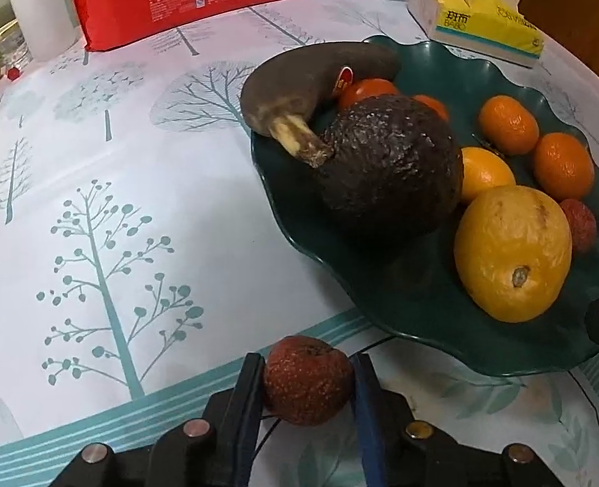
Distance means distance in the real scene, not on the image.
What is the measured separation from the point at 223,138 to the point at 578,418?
0.248 metres

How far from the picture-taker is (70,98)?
22.5cm

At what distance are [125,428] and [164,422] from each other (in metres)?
0.018

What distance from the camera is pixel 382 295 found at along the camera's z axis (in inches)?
4.72

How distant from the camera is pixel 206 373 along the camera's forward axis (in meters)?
0.122

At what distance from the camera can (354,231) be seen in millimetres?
127

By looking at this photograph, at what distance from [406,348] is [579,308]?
0.323 feet

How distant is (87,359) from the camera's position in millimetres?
121

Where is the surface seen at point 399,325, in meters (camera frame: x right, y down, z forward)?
(0.034, 0.027, 0.109)

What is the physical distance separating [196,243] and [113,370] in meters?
0.068

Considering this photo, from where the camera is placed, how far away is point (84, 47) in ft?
0.931

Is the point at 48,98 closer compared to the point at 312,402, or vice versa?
the point at 312,402

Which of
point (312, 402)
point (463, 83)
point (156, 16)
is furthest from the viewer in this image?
point (156, 16)

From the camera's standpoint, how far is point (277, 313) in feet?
0.448

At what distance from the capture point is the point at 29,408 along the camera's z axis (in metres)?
0.106

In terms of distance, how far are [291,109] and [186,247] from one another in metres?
0.077

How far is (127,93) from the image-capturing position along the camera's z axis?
8.67 inches

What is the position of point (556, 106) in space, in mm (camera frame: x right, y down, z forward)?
(259, -149, 255)

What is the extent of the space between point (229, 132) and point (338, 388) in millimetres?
156

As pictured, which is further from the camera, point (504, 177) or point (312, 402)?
point (504, 177)

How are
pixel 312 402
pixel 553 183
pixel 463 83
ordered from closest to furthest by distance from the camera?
pixel 312 402
pixel 553 183
pixel 463 83

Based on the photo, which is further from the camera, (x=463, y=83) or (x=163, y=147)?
(x=463, y=83)

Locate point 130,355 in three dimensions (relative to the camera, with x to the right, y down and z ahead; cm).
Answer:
(-7.0, 4.5, 12.4)
